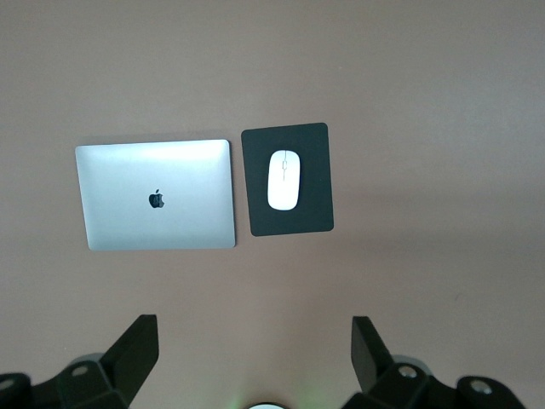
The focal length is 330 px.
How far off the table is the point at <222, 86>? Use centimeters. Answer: 0.0 centimetres.
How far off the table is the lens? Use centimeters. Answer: 63.7 centimetres.
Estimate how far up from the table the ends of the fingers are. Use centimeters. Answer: 48.7 centimetres.
